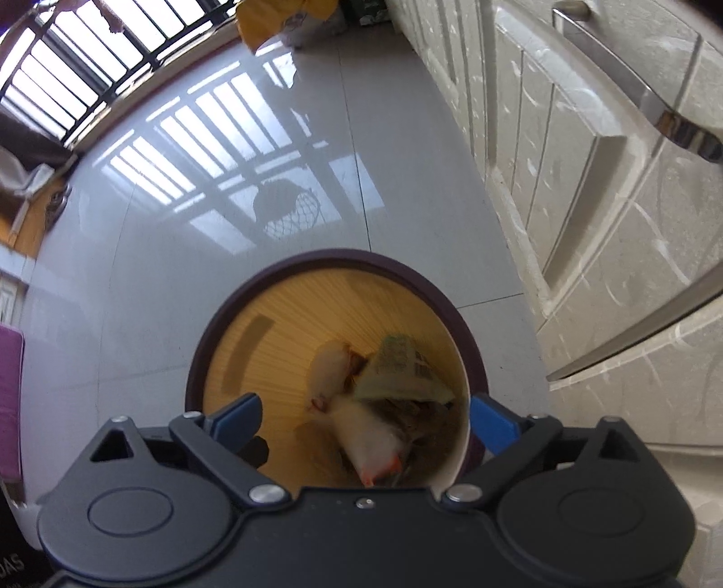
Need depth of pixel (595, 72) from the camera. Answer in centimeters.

It's roughly 10.0 centimeters from the lens.

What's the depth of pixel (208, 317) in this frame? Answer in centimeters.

I'd say 61.8 centimeters.

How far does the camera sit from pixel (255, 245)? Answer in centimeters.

It's roughly 63.7 centimeters from the lens.

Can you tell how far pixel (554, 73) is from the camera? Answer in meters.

It's roughly 0.139 meters from the lens.

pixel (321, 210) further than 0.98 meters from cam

no

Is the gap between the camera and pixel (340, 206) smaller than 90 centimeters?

yes

